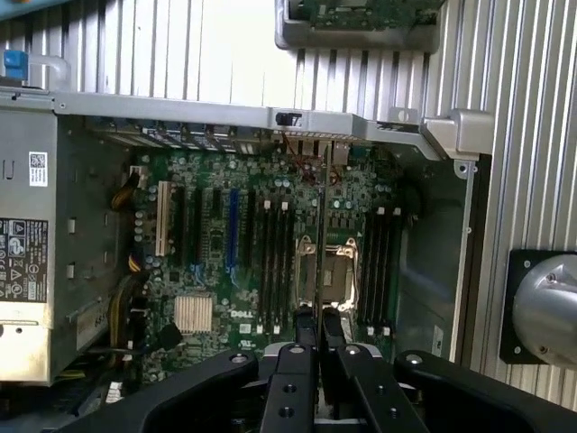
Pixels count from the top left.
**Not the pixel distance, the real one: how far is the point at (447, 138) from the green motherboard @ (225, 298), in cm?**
29.7

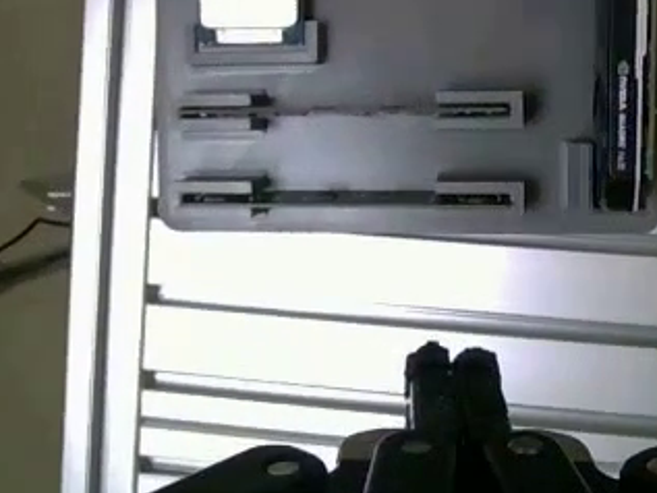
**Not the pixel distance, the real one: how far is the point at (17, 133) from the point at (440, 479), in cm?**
129.0

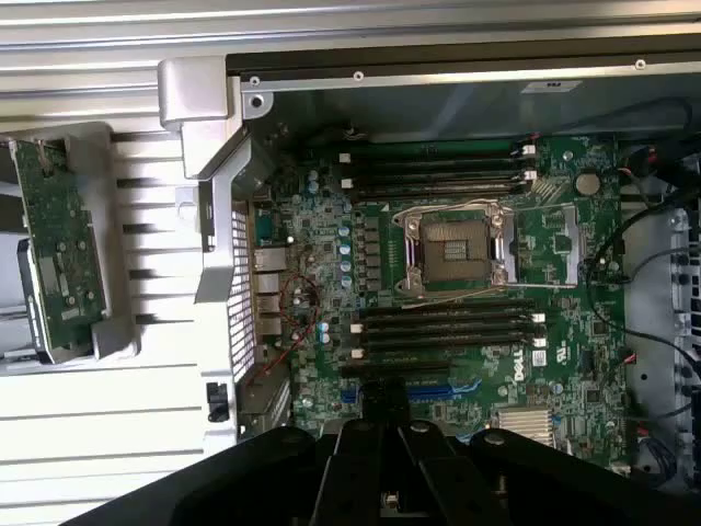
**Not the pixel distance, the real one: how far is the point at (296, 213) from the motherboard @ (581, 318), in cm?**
25.4

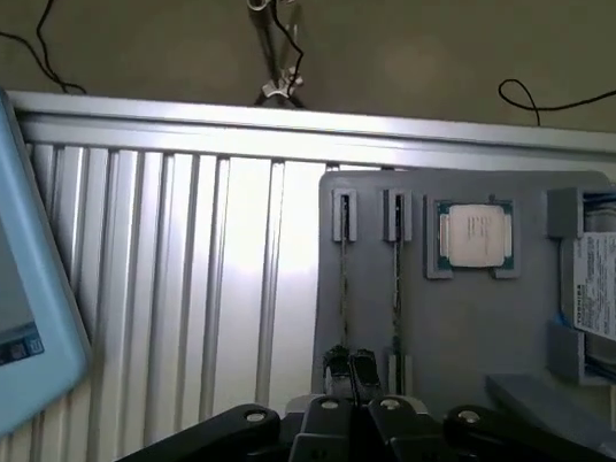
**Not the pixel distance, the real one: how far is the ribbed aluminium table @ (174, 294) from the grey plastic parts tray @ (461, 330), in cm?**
20.3

